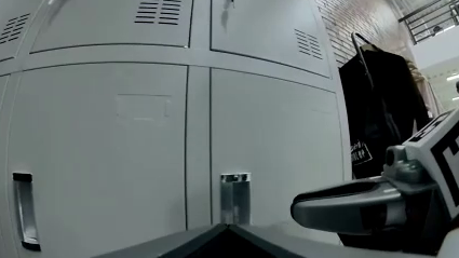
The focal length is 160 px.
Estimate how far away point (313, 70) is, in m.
0.280
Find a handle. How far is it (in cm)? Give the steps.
Pixel: (233, 198)
Opposite edges: (219, 198), (250, 198)
Apparent span = 250 - 219 = 31 px
True span ~ 4.1 cm
Depth = focal length * true span / apparent span = 160 * 4.1 / 31 = 21.2 cm
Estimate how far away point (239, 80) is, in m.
0.230
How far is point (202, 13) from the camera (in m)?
0.225
